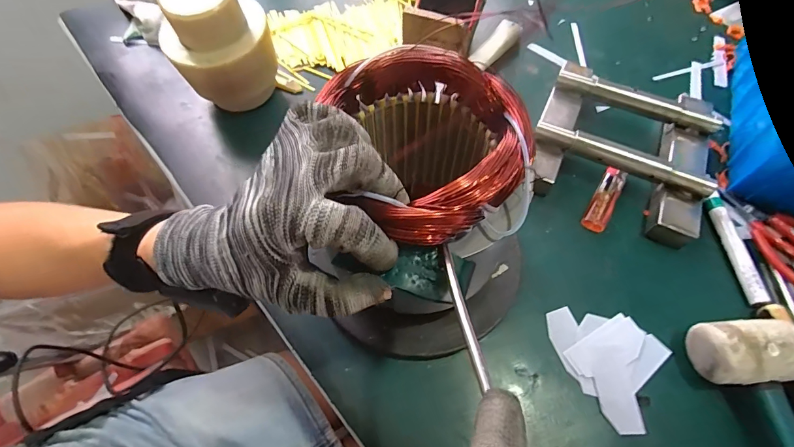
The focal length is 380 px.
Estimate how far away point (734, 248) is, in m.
0.370
